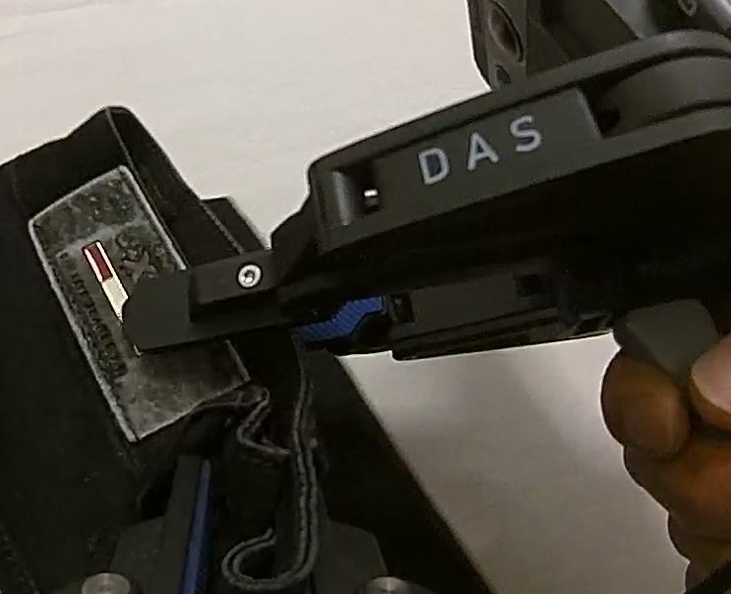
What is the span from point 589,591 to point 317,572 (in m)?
0.182

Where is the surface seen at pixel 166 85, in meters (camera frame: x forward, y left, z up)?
(0.371, 0.126, 0.140)

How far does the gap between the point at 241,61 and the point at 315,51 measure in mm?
64

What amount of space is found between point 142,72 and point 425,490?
1.051ft

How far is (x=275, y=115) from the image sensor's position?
370 millimetres

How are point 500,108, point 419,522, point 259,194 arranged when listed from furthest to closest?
point 259,194
point 419,522
point 500,108

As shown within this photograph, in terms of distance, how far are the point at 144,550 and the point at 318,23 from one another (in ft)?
1.596

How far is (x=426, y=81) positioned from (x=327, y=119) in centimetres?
11.2

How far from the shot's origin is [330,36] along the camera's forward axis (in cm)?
47.2

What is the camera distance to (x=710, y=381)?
0.105m

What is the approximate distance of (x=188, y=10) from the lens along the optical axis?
463 mm

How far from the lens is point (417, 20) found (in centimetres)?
53.6

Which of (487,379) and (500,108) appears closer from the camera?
(500,108)

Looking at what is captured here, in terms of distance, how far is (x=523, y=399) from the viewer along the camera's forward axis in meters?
0.274

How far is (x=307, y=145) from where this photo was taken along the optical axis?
1.160ft

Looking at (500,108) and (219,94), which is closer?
(500,108)

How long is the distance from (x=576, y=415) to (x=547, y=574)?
82mm

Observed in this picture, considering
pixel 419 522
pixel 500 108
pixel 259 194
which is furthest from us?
pixel 259 194

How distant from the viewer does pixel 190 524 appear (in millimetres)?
89

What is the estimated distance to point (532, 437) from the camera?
0.261 m

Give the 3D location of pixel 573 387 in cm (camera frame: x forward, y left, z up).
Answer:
(28.7, -10.3, -4.3)

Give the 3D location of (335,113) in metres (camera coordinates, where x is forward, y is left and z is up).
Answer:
(0.386, 0.017, 0.118)

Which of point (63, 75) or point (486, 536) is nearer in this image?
point (486, 536)
